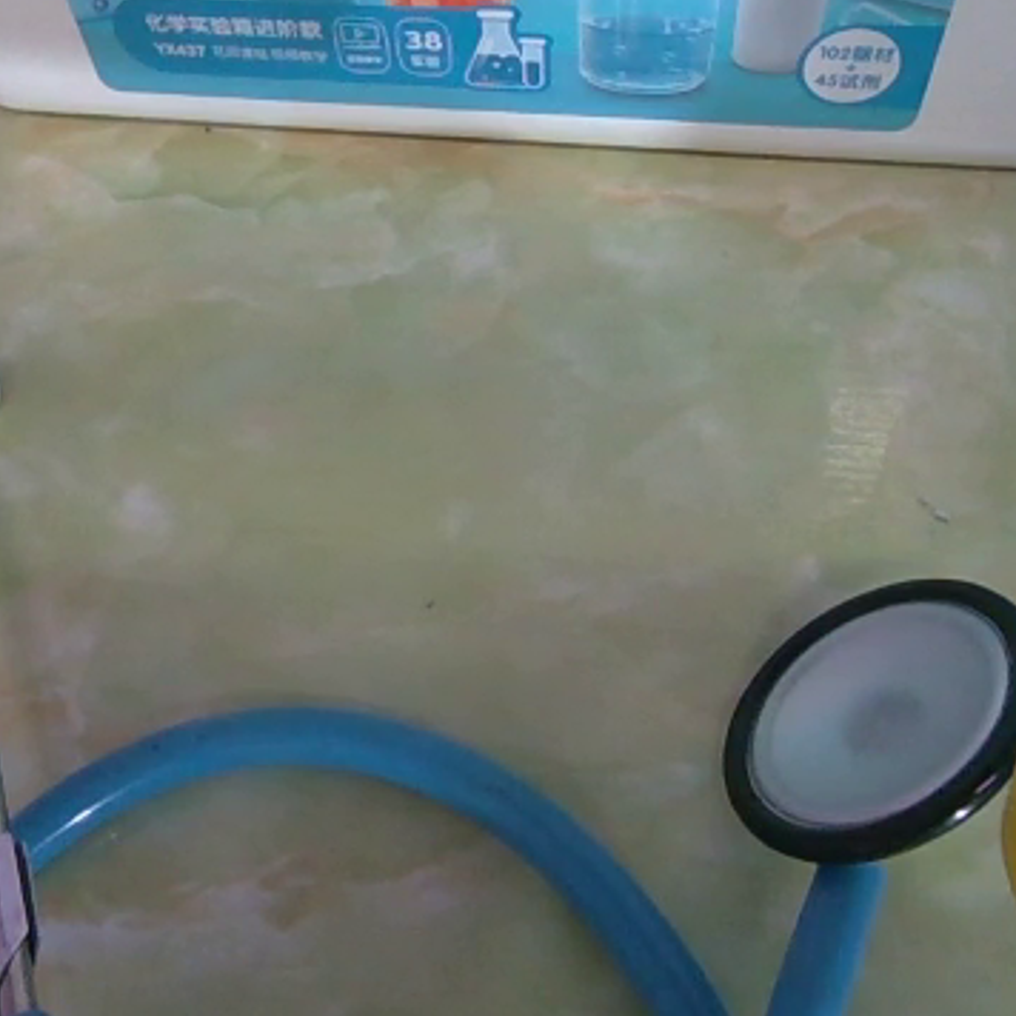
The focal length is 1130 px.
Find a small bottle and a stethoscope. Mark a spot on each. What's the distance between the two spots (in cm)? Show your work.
Small bottle: pixel (783, 1), depth ≈ 21.5 cm
Stethoscope: pixel (877, 729), depth ≈ 14.6 cm
Offset across the image ≈ 11.8 cm
Depth offset = 21.5 − 14.6 = 6.9 cm
Total distance = √(offset across the image² + depth offset²) = √(11.8² + 6.9²) = 13.7 cm
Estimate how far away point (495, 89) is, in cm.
24.5
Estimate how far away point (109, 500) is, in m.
0.205
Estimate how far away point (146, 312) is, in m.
0.236
